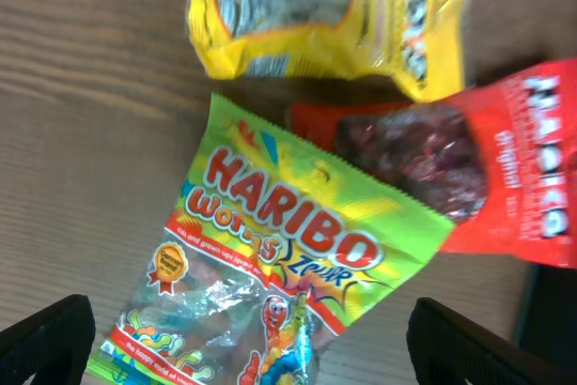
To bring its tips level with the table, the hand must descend 127 mm.
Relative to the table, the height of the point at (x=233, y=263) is 24 mm.
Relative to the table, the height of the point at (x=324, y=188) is 39 mm.
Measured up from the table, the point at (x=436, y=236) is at 46 mm.
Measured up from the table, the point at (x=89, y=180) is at 0 mm.
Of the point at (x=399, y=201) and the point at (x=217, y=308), the point at (x=217, y=308) is lower.
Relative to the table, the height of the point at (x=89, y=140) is 0 mm.
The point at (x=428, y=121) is 31 mm above the table.
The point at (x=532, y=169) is 34 mm above the table.
